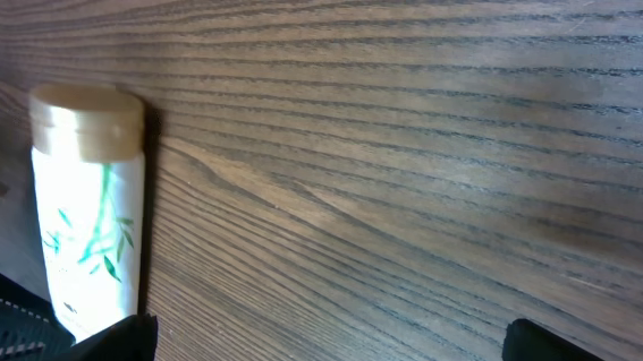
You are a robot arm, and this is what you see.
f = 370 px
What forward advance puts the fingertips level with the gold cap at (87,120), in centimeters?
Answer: I'd say 9.8 centimeters.
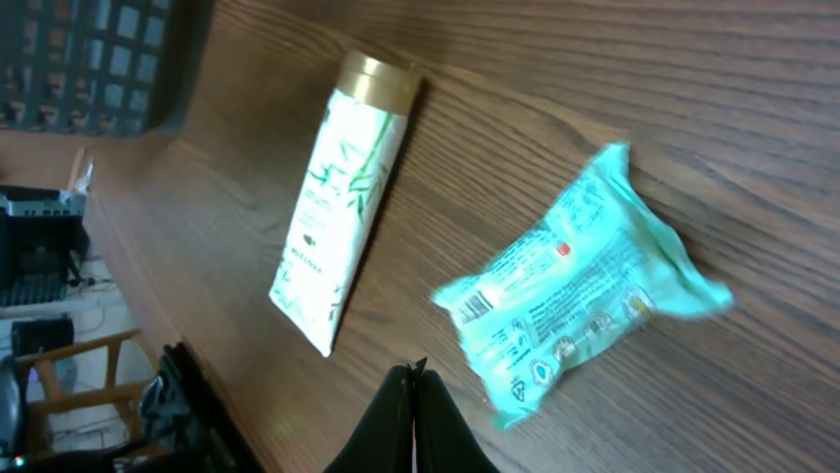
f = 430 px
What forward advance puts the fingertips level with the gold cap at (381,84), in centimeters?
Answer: I'd say 18.2 centimeters.
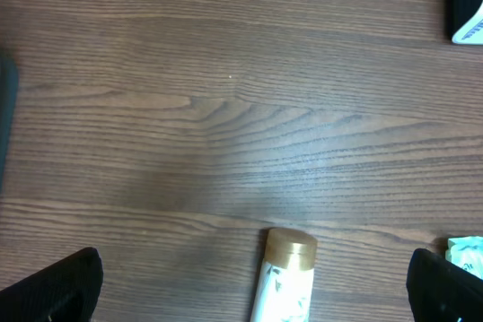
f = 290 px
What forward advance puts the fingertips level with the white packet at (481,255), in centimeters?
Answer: I'd say 15.0 centimeters.
